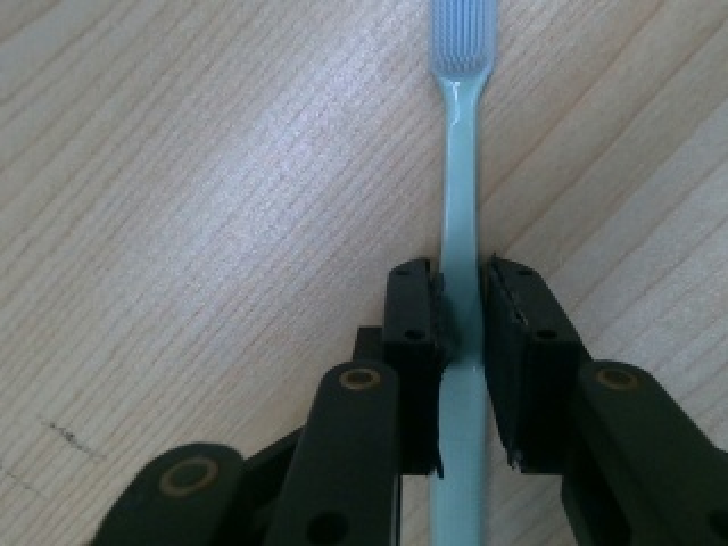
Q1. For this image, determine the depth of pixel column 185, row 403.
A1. 0.123 meters

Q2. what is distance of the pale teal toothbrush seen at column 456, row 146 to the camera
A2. 0.097 meters

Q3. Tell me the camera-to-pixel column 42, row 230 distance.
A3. 0.116 meters

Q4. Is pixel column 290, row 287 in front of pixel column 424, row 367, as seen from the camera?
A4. no

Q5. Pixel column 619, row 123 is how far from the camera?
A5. 0.093 meters

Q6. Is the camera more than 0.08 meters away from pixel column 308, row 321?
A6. yes

